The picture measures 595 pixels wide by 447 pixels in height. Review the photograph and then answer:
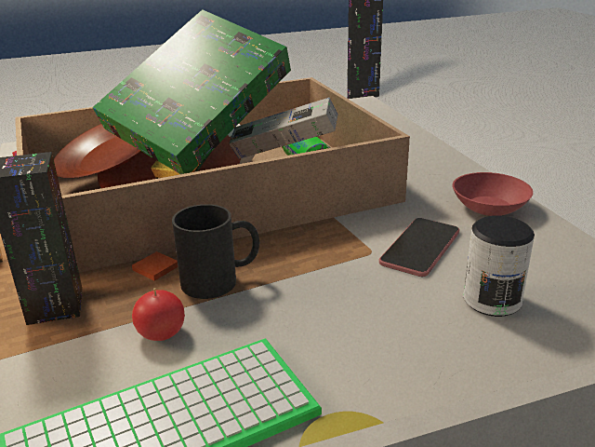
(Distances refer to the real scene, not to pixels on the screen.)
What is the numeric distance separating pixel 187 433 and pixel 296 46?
186.23 inches

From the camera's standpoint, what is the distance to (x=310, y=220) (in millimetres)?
1023

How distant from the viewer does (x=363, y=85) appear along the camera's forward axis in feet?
12.238

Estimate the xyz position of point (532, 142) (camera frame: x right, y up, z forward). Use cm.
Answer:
(115.8, 39.7, 308.4)

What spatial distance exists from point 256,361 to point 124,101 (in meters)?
0.540

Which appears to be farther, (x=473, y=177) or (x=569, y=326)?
(x=473, y=177)

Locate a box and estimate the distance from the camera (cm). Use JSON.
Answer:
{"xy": [284, 128], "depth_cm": 102.0}

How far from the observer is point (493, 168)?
9.267 ft

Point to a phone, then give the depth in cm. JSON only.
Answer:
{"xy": [419, 247], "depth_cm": 93.2}

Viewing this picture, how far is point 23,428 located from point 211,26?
0.741 m

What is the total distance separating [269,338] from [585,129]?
296.0 cm

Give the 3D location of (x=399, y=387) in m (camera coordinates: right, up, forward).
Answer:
(0.112, -0.180, 0.685)

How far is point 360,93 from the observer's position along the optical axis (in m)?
3.747

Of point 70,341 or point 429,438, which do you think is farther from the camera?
point 70,341

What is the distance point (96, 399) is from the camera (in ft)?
2.168

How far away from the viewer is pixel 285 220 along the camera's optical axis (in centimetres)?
100.4

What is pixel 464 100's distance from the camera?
12.172 feet

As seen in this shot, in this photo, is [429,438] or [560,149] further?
[560,149]

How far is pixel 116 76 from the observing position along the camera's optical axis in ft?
14.238
